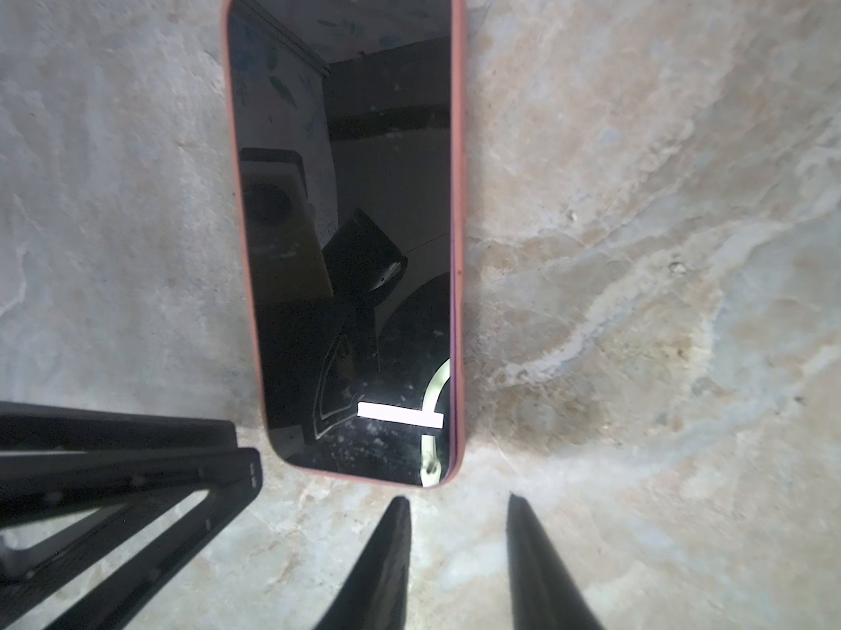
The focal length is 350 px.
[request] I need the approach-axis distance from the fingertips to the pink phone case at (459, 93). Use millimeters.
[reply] 55 mm
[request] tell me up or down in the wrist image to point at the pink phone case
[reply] Up
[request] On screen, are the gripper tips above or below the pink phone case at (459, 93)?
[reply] Below
